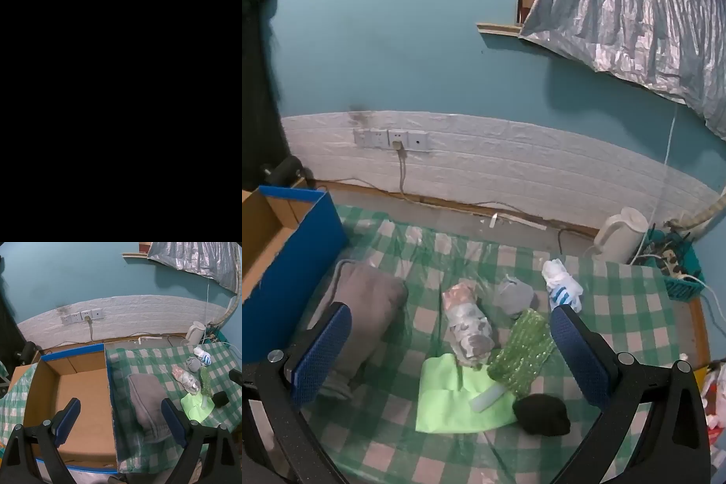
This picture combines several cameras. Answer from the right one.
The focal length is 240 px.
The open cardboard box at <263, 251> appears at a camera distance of 13.8 in.
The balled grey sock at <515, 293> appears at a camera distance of 12.8 in.
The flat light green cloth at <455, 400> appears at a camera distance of 9.9 in.
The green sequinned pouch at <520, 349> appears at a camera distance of 11.4 in.
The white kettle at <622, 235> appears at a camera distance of 29.2 in.
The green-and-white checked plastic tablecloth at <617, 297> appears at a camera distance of 15.0 in.
